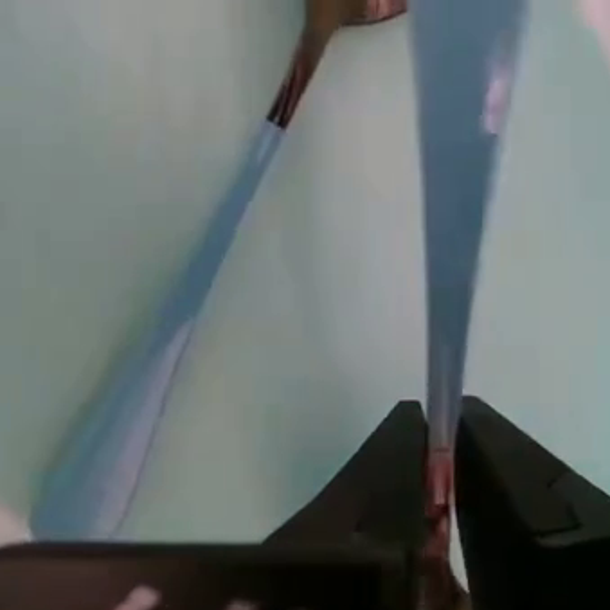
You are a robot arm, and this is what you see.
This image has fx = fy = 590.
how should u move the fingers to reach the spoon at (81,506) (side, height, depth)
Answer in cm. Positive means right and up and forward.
(-7.1, -2.1, 0.3)
